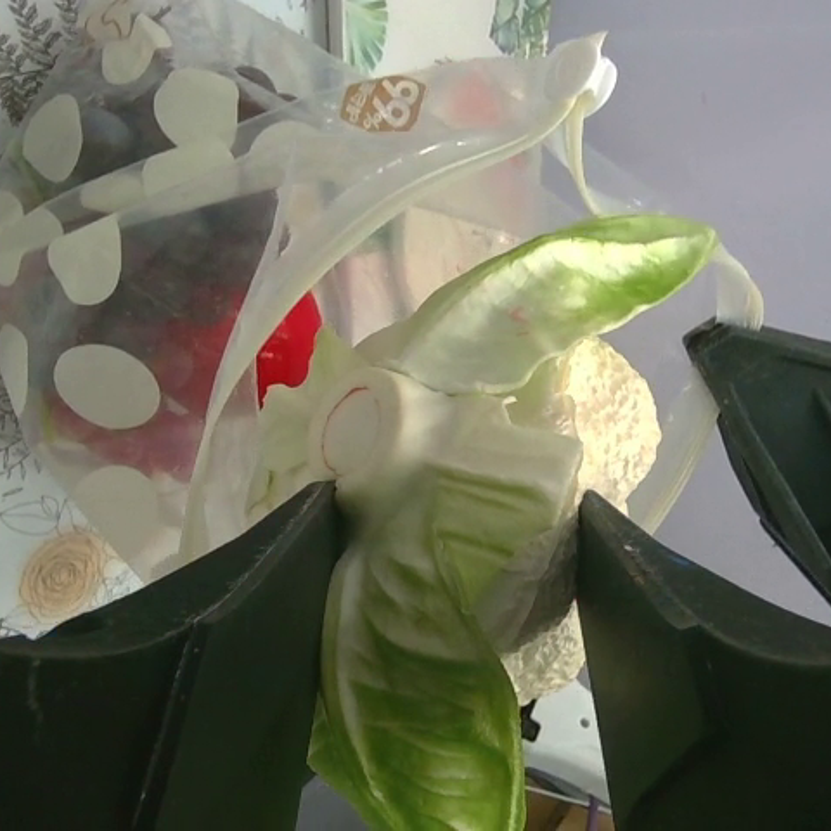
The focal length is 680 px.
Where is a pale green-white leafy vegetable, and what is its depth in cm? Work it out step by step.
Pixel: (440, 425)
Edge pixels: (336, 786), (515, 250)
Apparent size = sqrt((515 - 336)^2 + (786 - 250)^2) = 565 px
Real size ≈ 11.2 cm
Depth = focal length * real size / apparent size = 680 * 11.2 / 565 = 13.5 cm
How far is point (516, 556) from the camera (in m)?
0.125
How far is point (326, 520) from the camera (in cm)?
13.2
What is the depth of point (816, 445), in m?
0.187
